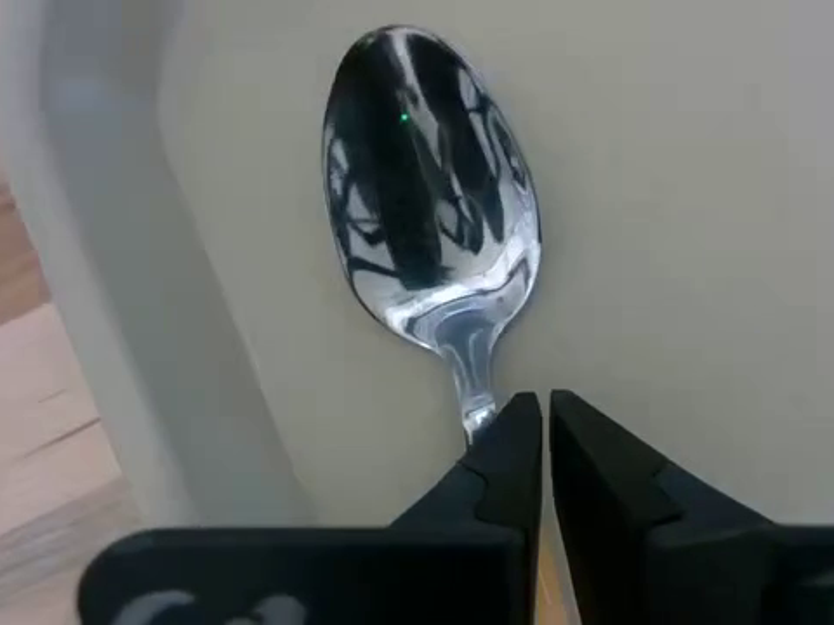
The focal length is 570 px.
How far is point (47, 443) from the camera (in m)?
0.13
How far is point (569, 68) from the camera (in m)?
0.13
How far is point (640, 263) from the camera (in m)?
0.12
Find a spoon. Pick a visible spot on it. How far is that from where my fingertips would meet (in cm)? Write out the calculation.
Where the fingertips would meet: pixel (540, 417), depth ≈ 11.0 cm
Spoon: pixel (431, 191), depth ≈ 11.7 cm
Forward = object depth − fingertip depth = 11.7 − 11.0 = 0.7 cm
Right of the fingertips ≈ -2.2 cm
Down from the fingertips ≈ -4.5 cm
Distance = √(forward² + right² + down²) = √(0.7² + (-2.2)² + (-4.5)²) = 5.1 cm
